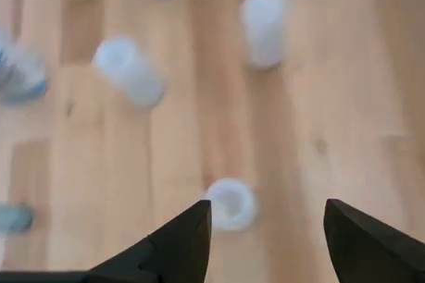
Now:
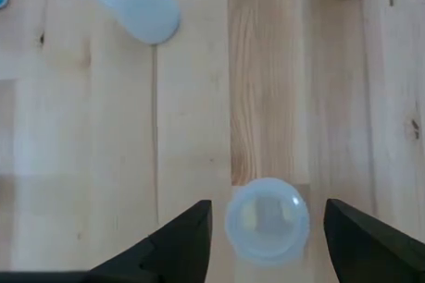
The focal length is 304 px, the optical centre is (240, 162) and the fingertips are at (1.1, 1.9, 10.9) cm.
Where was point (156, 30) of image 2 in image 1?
[150, 97]
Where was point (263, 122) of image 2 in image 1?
[222, 151]
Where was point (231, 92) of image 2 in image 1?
[199, 133]
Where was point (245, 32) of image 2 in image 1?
[207, 95]
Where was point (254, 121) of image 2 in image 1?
[215, 151]
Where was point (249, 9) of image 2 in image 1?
[208, 81]
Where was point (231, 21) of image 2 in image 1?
[198, 88]
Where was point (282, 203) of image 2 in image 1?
[239, 198]
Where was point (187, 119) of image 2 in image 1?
[171, 154]
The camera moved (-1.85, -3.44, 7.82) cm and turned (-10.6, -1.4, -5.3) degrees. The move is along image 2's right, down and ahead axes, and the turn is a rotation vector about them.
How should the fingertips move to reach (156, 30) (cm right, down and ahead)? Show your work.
Same point in image 1: (150, 97)
Lens distortion: small
Without the rotation = (150, 97) rotated by (10.6, 1.4, 5.3) degrees = (162, 27)
Parallax in x = 162 - 156 = 6 px, too small to triangulate
Depth ≈ 16.8 cm
Right of the camera = (x - centre x) × depth / focal length = (156 - 240) × 16.8 / 304 = -4.6 cm
Down from the camera = (y - centre y) × depth / focal length = (30 - 162) × 16.8 / 304 = -7.3 cm
Offset = (right, down, depth) - fingertips = (-4.6, -7.3, 16.8) - (1.1, 1.9, 10.9) = (-5.7, -9.2, 5.9) cm
Between the fingers? no
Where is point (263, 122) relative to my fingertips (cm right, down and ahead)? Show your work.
Same point in image 1: (222, 151)
Lens distortion: small
Without the rotation = (222, 151) rotated by (10.6, 1.4, 5.3) degrees = (233, 92)
Parallax in x = 233 - 263 = -30 px
Pixels from centre = 233 - 240 = -7 px
Depth = (focal length × move right - pixels from centre × move ahead) / parallax = (304 × (-1.85) - (-7) × 7.82) / (-30) = (-562.4 - (-54.74)) / (-30) = -507.66 / (-30) = 16.9 cm
Right of the camera = (x - centre x) × depth / focal length = (263 - 240) × 16.9 / 304 = 1.3 cm
Down from the camera = (y - centre y) × depth / focal length = (122 - 162) × 16.9 / 304 = -2.2 cm
Offset = (right, down, depth) - fingertips = (1.3, -2.2, 16.9) - (1.1, 1.9, 10.9) = (0.2, -4.1, 6.0) cm
Between the fingers? no
